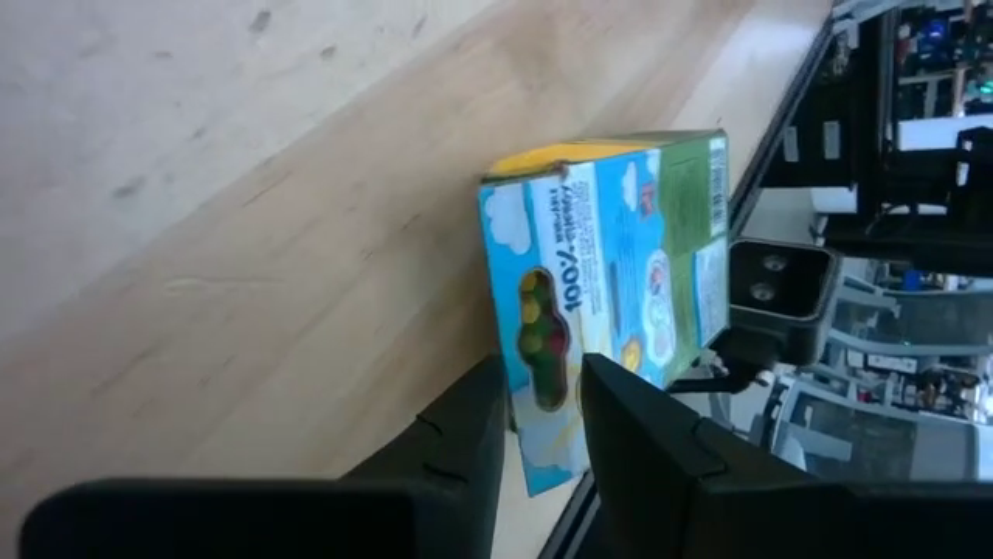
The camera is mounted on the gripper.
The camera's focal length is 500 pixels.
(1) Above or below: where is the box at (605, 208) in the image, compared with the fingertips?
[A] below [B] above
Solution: B
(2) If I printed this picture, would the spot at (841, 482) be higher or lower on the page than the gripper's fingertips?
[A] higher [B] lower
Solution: B
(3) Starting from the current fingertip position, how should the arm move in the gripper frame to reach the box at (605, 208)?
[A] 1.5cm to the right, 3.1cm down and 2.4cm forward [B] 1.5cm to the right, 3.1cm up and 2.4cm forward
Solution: B
